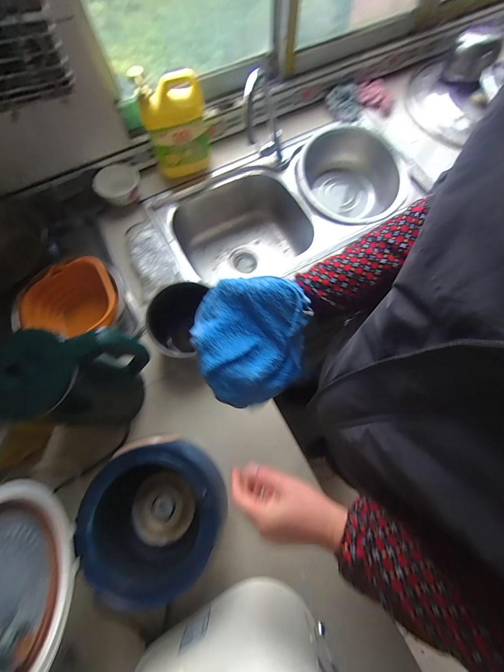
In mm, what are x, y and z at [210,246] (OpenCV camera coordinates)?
(-138, -301, 955)

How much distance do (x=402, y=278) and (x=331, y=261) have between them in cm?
16.8

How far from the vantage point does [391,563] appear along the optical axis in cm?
28.1

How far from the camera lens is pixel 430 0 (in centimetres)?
95.5

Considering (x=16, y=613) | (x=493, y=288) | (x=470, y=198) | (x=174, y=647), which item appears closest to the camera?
(x=493, y=288)

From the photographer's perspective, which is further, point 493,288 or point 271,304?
point 271,304

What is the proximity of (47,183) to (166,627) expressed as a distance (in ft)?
3.17

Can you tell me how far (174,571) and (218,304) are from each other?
390 millimetres

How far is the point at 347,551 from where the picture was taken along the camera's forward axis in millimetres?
291

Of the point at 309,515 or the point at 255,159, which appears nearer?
the point at 309,515

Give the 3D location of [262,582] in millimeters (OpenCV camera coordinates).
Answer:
(17, 408, 471)

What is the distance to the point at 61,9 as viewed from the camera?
0.49 meters

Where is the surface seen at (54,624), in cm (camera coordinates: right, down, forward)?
(-23.1, 33.7, 33.3)

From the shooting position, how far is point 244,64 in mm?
817

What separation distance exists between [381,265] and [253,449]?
436 mm

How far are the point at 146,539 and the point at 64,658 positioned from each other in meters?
0.22

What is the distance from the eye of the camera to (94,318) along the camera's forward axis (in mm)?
706

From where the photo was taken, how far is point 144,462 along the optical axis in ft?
1.44

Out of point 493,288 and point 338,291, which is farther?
point 338,291

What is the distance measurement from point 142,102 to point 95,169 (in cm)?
22.5

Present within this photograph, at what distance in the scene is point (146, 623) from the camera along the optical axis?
0.47 m

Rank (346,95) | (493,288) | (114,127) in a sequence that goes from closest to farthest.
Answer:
(493,288) < (114,127) < (346,95)

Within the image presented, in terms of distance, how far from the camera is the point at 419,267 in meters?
0.24
